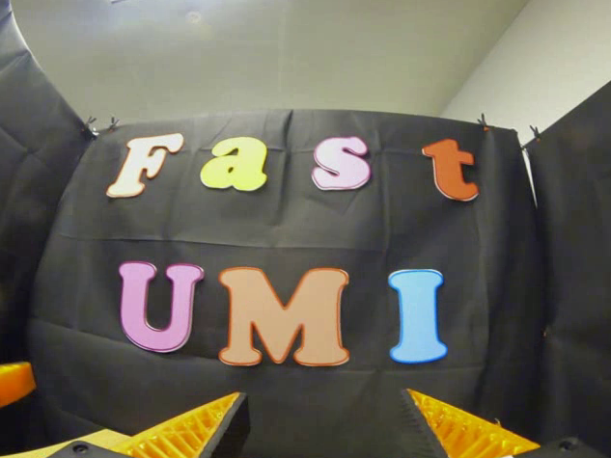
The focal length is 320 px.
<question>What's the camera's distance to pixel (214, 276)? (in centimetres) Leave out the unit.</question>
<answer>87.9</answer>
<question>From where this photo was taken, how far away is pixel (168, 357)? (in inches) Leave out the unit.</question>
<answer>30.7</answer>
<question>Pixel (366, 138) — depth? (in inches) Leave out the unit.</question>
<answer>44.3</answer>
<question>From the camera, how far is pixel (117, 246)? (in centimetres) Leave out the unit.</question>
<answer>93.6</answer>
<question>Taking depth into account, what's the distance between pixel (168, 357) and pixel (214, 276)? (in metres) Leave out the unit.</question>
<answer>0.305</answer>
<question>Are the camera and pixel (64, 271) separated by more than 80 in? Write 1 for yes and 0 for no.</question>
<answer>0</answer>
